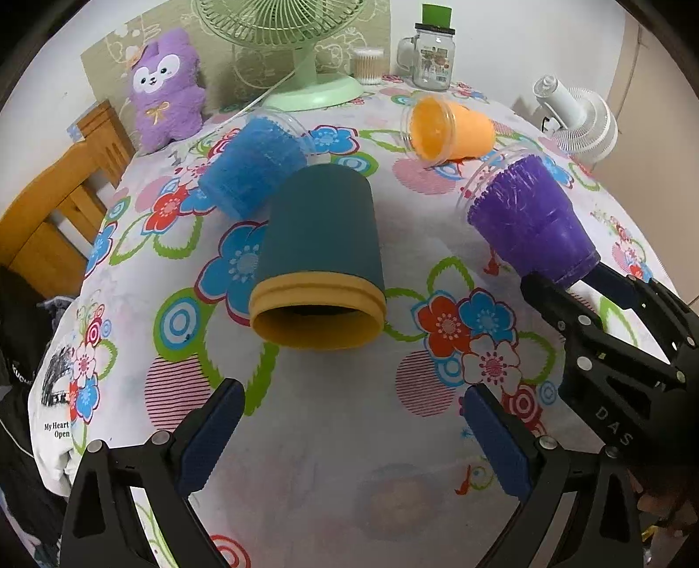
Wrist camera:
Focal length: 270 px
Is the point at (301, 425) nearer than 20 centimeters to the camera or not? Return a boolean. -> true
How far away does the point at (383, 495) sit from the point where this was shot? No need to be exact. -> approximately 11 centimeters
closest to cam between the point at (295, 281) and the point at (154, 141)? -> the point at (295, 281)
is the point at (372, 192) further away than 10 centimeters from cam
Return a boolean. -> true
